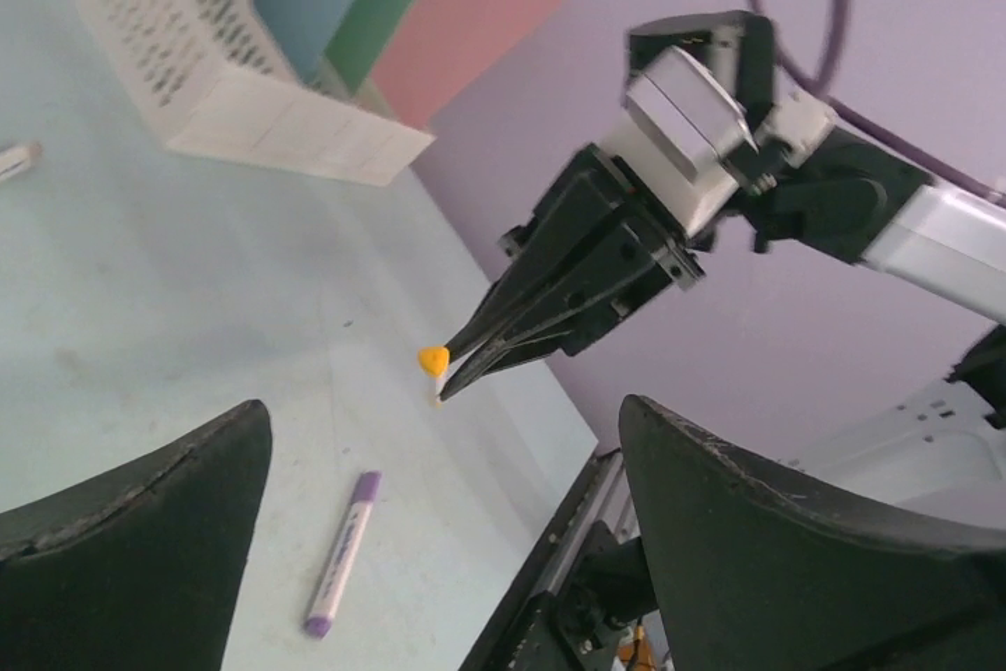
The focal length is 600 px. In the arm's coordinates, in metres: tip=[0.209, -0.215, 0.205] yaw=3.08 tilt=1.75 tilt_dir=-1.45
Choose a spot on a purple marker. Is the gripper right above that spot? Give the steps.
Purple marker: at (326, 601)
Spot straight below the gripper: below the picture
Error right in the picture: about 0.100 m
Error up in the picture: about 0.068 m
Picture right, in the arm's axes = (cos(yaw), sin(yaw)) = (cos(3.08), sin(3.08)) = (-0.998, 0.062)
Picture up, in the arm's axes = (-sin(yaw), cos(yaw)) = (-0.062, -0.998)
Move = error right * picture right + error up * picture up = 0.100 * (-0.998, 0.062) + 0.068 * (-0.062, -0.998) = (-0.104, -0.062) m
New position = tip + move = (0.209, -0.215) + (-0.104, -0.062) = (0.105, -0.277) m
Length of the move = sqrt((-0.104)^2 + (-0.062)^2) = 0.121 m
Lined up (within 0.02 m)? 0.121 >= 0.02, so no
